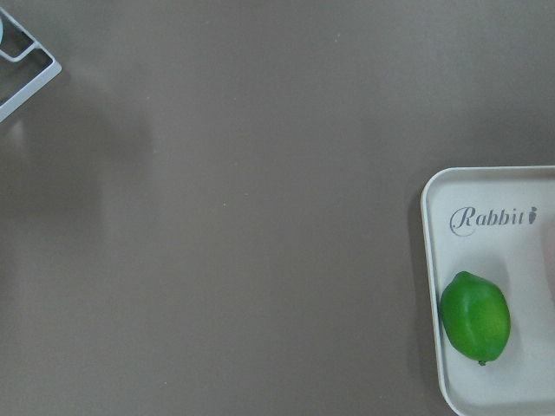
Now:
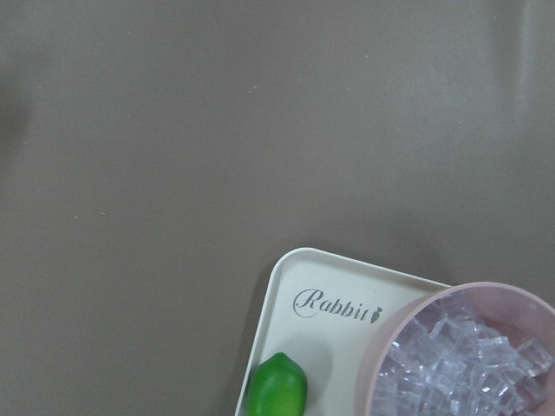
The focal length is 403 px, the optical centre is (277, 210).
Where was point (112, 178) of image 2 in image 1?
[242, 159]
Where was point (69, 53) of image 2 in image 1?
[163, 56]
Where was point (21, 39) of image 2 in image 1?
[115, 57]
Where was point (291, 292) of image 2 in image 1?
[444, 216]
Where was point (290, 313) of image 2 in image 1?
[450, 236]
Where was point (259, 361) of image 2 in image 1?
[439, 288]
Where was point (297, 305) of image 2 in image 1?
[455, 227]
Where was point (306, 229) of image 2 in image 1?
[437, 152]
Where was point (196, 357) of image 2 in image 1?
[377, 302]
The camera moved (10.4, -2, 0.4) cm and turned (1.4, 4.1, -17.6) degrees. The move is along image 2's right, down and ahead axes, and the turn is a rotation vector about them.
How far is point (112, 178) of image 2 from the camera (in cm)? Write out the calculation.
Match in image 1: (242, 159)
Lens distortion: small
With the camera's turn undone = (242, 159) rotated by (-1.4, -4.1, 17.6) degrees = (229, 156)
Disparity in x = 229 - 112 = 117 px
Pixels from centre = 229 - 277 = -48 px
Depth = (focal length × move right - pixels from centre × move ahead) / disparity = (403 × 10.4 - (-48) × 0.4) / 117 = (4191.2 - (-19.2)) / 117 = 4210.4 / 117 = 36.0 cm
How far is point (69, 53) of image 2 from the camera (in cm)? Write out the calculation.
Match in image 1: (163, 56)
Lens distortion: small
With the camera's turn undone = (163, 56) rotated by (-1.4, -4.1, 17.6) degrees = (184, 33)
Disparity in x = 184 - 69 = 115 px
Pixels from centre = 184 - 277 = -93 px
Depth = (focal length × move right - pixels from centre × move ahead) / disparity = (403 × 10.4 - (-93) × 0.4) / 115 = (4191.2 - (-37.2)) / 115 = 4228.4 / 115 = 36.8 cm
